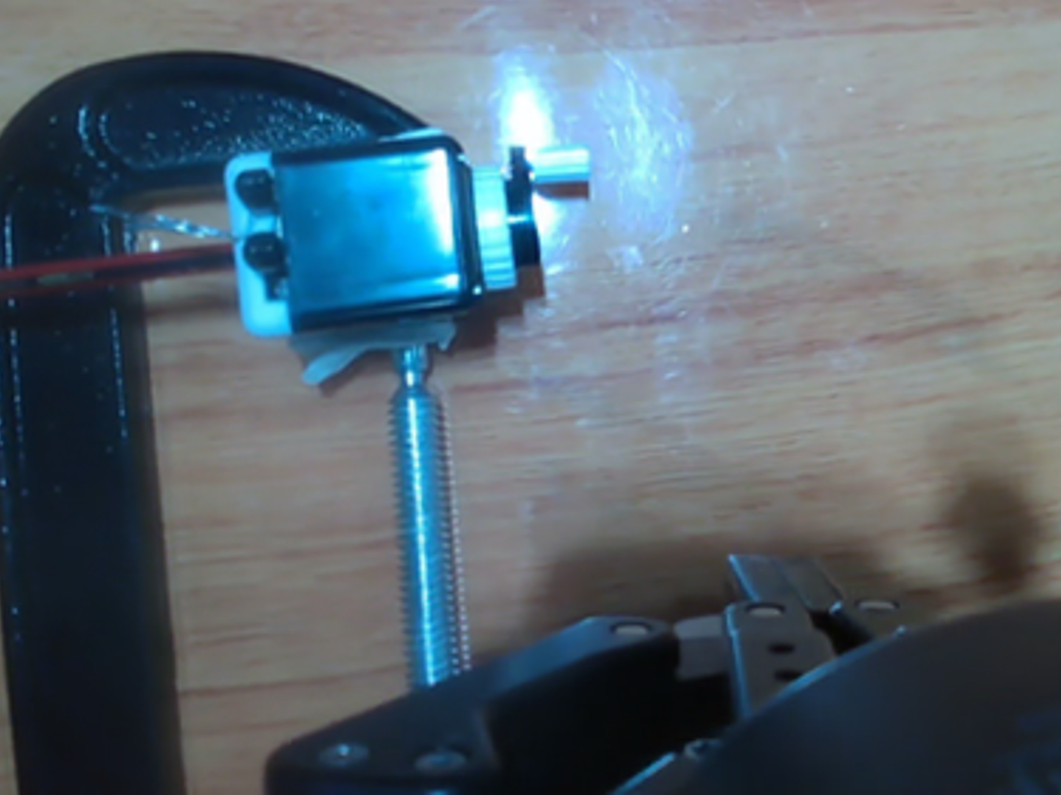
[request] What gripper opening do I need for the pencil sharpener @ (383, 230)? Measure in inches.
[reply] About 1.8 inches.
